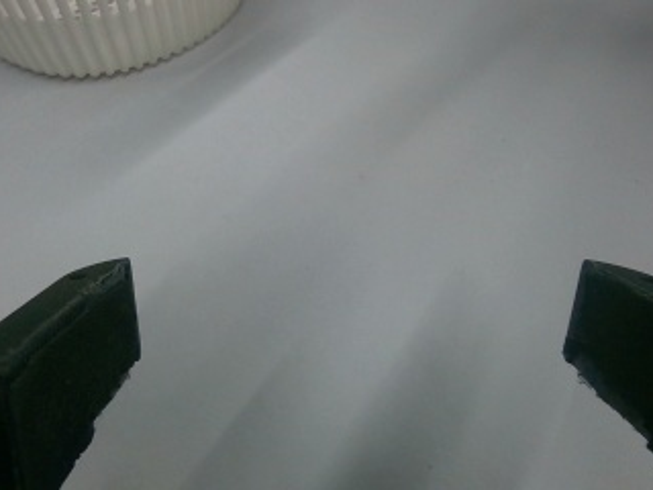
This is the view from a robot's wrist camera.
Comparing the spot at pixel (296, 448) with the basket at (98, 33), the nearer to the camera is the spot at pixel (296, 448).
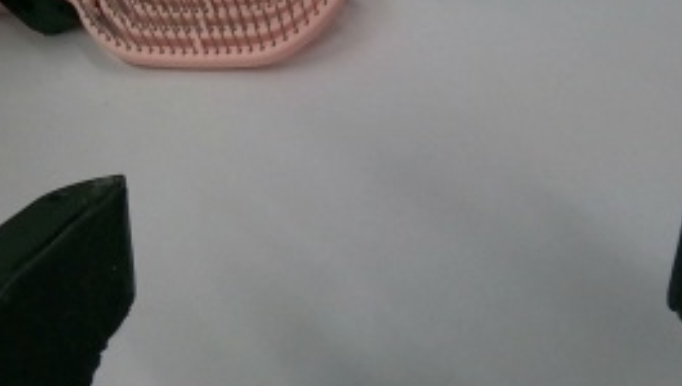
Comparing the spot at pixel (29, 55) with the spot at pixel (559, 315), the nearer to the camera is the spot at pixel (559, 315).
